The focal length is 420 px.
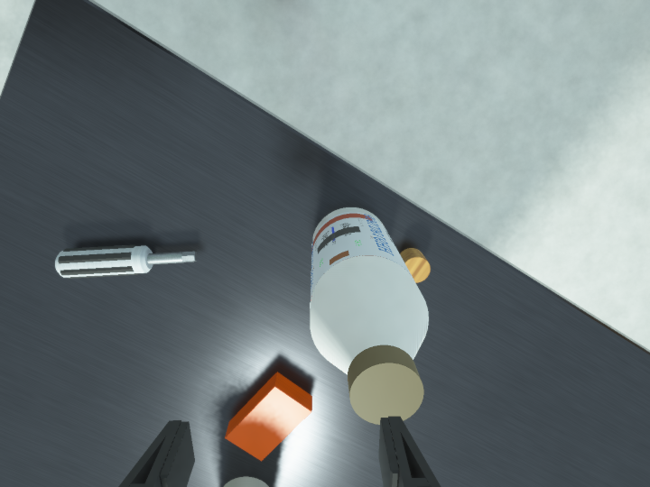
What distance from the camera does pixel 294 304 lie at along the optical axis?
36.7cm

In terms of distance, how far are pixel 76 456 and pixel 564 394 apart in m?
0.481

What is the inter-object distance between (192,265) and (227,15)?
926mm

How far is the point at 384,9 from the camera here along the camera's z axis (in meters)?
1.056

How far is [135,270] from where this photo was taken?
1.086 ft

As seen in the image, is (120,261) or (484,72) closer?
(120,261)

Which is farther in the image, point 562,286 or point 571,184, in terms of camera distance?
point 562,286

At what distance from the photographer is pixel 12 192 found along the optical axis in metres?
0.331

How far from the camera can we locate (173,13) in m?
1.049

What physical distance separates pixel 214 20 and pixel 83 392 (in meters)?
0.969

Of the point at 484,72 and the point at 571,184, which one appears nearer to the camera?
the point at 484,72

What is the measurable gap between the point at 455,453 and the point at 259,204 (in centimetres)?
31.7

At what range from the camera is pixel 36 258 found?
1.144ft

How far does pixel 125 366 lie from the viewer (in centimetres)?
38.3

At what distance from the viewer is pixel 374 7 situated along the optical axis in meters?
1.054

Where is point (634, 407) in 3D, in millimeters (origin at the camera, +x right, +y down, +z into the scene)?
(302, 160, 409)

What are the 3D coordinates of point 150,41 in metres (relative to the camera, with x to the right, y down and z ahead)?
(-0.125, -0.145, 0.300)
